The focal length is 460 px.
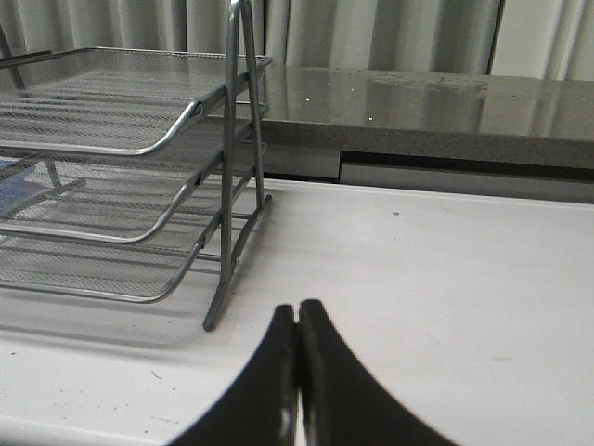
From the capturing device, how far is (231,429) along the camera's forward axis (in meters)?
0.064

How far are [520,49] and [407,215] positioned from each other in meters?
0.767

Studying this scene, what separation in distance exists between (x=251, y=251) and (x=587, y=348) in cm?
32.9

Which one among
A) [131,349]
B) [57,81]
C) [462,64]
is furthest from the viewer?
[462,64]

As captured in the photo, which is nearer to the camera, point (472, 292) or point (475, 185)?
point (472, 292)

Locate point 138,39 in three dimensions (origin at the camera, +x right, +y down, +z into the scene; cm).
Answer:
(-44.2, -49.0, 130.8)

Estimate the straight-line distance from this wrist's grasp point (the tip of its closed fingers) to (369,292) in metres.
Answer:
0.345

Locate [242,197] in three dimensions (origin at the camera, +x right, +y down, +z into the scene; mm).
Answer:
(-70, -20, 620)

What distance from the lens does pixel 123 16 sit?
126.8cm

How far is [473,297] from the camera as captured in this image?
44.7cm

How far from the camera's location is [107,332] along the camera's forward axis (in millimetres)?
387

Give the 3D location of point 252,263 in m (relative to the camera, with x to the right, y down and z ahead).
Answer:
(-0.045, 0.055, 0.492)

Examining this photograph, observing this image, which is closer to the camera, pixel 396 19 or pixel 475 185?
pixel 475 185

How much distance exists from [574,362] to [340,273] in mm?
216

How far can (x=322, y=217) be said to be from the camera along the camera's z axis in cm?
59.7

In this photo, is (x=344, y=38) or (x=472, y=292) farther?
(x=344, y=38)

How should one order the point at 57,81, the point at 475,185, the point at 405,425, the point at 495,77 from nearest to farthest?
the point at 405,425
the point at 57,81
the point at 475,185
the point at 495,77

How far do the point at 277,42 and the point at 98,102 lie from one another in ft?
2.811

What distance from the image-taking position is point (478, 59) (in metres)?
1.166

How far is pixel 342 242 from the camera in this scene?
1.774 ft

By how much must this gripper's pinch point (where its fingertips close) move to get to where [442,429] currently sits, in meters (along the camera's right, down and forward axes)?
(0.097, 0.114, 0.194)

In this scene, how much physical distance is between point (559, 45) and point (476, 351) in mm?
1007

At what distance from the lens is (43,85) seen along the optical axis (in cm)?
52.2

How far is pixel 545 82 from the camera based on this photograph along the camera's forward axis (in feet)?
3.480

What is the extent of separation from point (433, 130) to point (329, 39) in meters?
0.718

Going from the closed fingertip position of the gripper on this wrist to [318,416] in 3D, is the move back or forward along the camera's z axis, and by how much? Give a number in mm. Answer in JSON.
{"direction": "back", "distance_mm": 48}

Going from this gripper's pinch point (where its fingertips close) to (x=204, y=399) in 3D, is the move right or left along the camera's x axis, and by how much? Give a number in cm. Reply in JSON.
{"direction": "left", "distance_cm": 6.7}
